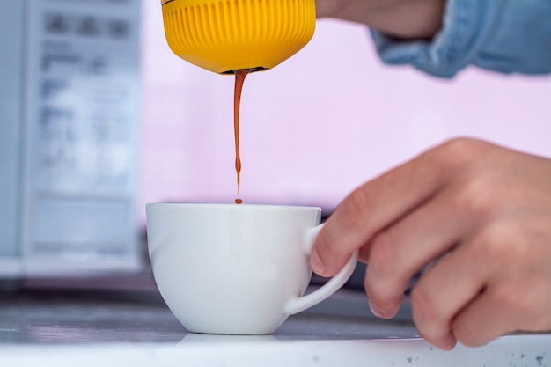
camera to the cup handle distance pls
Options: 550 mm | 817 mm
550 mm
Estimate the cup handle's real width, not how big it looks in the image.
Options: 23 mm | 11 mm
23 mm
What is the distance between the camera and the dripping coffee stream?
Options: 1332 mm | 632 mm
632 mm
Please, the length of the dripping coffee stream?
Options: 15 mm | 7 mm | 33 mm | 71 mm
71 mm
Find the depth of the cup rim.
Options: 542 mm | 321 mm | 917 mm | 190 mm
542 mm
